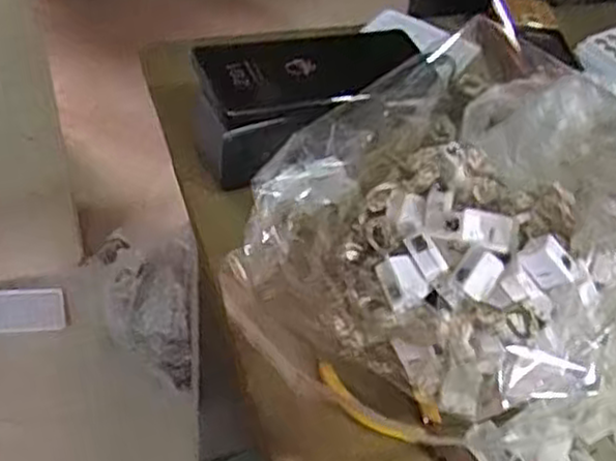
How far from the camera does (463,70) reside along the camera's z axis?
0.654 m

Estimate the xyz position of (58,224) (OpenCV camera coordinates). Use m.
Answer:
(-0.403, -0.009, 1.253)

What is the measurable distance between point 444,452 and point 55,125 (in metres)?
0.882

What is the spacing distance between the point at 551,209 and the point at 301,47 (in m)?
0.212

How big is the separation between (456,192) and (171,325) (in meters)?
0.784

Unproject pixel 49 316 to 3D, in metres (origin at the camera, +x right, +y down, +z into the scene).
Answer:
(-0.431, 0.144, 1.282)

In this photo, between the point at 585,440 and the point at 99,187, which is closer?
the point at 585,440

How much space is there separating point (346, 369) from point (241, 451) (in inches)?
22.51

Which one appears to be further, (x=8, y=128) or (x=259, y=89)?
(x=8, y=128)

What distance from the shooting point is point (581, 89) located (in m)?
0.504

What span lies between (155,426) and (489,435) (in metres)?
0.853

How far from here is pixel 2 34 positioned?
986 mm

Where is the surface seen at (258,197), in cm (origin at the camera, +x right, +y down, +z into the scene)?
(-2.4, -1.6, 38.3)

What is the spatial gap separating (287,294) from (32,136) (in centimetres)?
82.1

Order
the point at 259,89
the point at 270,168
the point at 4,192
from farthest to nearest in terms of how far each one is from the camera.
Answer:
the point at 4,192
the point at 259,89
the point at 270,168

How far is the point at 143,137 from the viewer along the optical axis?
1609 mm

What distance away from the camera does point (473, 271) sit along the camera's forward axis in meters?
0.400

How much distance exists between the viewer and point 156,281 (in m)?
1.149

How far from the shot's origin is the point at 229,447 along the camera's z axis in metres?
0.948

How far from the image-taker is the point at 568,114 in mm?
509

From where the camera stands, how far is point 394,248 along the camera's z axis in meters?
0.414

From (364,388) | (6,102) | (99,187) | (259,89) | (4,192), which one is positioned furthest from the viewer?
(99,187)

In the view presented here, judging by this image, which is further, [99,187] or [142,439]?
[99,187]
